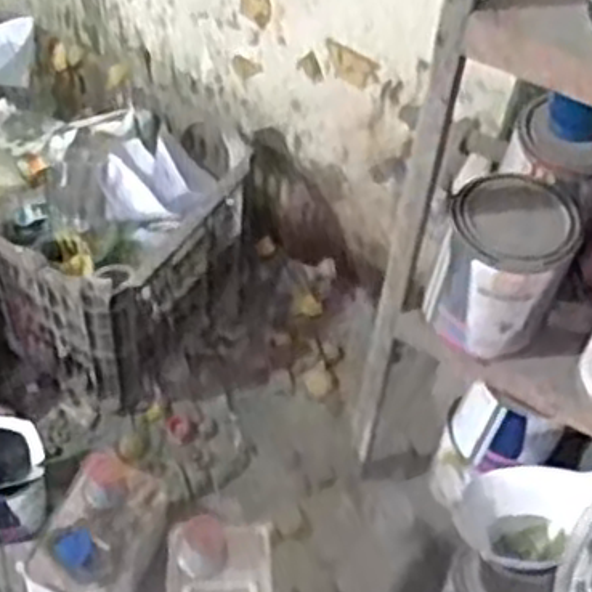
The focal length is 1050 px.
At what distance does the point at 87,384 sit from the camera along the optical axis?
144.8 cm

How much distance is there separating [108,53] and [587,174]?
2.717ft

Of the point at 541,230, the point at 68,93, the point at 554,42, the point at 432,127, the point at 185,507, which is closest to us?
the point at 554,42

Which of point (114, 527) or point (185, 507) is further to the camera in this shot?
point (185, 507)

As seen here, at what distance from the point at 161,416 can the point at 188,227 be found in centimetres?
27.6

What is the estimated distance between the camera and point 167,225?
4.638ft

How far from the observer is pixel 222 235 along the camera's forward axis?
1.454 metres

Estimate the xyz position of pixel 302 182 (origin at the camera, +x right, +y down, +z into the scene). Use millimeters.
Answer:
(8, -165, 1555)

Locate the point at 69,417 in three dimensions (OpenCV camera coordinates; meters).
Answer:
(-0.322, 0.173, 1.471)

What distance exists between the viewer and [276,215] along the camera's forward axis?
1.622 meters

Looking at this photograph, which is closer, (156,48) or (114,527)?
(114,527)

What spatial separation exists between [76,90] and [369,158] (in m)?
0.459

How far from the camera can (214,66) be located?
1466 mm

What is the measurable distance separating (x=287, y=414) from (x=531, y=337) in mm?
598

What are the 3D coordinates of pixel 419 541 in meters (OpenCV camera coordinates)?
(0.145, 0.290, 1.253)

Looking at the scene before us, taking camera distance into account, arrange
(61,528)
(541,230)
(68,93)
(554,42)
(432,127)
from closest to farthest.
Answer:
1. (554,42)
2. (432,127)
3. (541,230)
4. (61,528)
5. (68,93)

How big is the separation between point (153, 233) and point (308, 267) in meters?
0.327

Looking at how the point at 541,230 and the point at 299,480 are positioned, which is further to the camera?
the point at 299,480

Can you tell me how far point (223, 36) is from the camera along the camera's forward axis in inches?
55.68

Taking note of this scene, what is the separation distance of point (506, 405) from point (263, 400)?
0.523 m

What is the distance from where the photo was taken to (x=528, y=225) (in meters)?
0.916

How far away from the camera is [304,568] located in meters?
1.357

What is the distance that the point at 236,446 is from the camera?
146.9 cm
